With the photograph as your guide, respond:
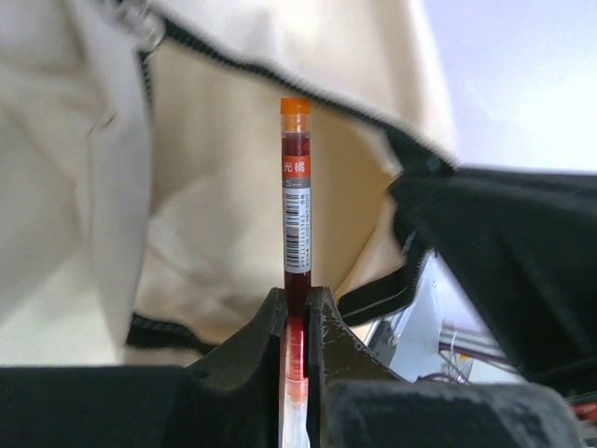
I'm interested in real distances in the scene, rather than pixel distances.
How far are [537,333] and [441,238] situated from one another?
4.4cm

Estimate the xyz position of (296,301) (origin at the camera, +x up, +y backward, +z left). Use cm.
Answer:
(-2.5, -12.8, 0.1)

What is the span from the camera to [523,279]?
124mm

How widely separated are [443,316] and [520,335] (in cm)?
72.0

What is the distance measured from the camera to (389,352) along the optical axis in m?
0.56

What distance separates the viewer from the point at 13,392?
0.108 ft

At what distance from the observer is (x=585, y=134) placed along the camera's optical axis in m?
0.45

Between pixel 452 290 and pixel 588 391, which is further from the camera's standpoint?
pixel 452 290

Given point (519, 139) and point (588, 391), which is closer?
point (588, 391)

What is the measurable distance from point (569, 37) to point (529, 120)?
102 mm

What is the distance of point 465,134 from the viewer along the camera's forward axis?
53.4 cm

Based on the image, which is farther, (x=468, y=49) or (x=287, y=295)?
(x=468, y=49)

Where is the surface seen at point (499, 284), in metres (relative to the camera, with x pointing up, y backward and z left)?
(-0.020, -0.130, -0.068)

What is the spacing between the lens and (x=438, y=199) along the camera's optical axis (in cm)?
13.1

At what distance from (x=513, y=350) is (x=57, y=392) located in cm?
13.5

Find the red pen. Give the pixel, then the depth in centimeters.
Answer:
(297, 188), 12.8 centimeters

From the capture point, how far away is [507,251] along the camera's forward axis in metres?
0.12

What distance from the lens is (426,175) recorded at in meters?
0.13
